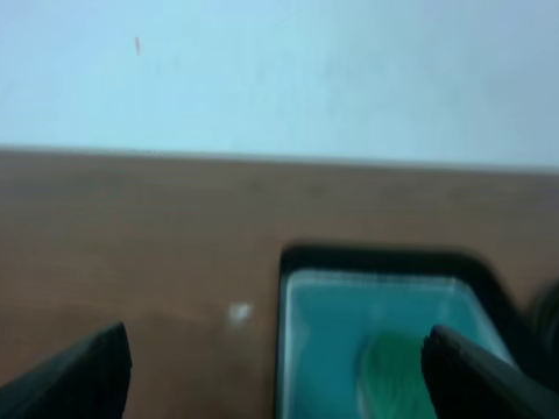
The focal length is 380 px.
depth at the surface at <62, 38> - 521 mm.
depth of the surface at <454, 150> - 602 mm.
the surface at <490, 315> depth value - 299 mm.
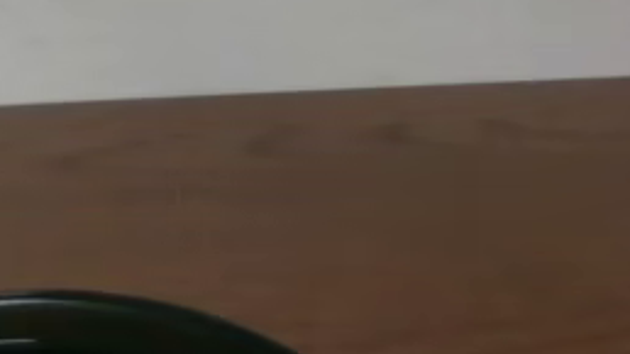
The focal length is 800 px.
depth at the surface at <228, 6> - 581 mm.
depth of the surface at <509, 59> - 628 mm.
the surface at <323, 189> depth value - 495 mm.
